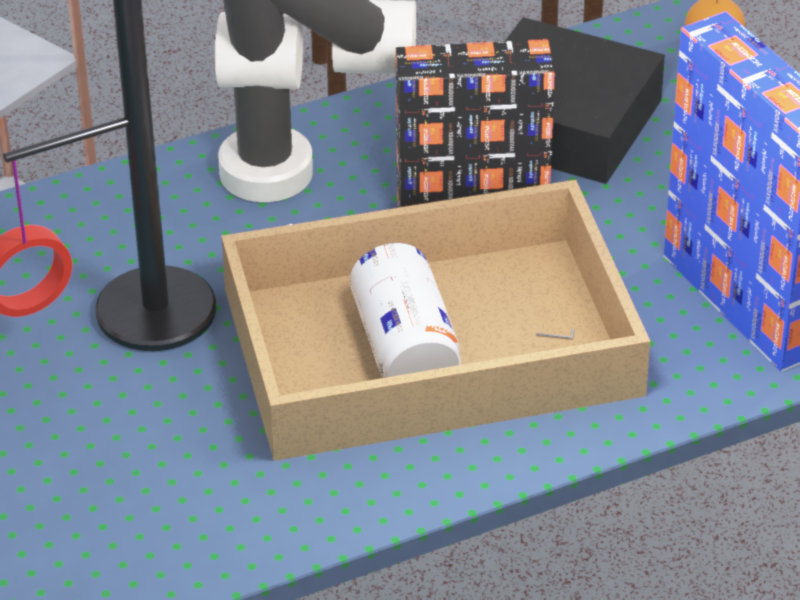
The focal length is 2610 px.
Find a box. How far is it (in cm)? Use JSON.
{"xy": [472, 119], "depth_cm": 270.4}
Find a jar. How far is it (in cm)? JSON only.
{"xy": [403, 311], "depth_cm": 258.2}
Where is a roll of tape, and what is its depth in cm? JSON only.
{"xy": [50, 281], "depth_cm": 262.8}
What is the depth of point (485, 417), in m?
2.58
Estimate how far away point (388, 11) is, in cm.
278.2
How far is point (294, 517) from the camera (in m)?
2.49
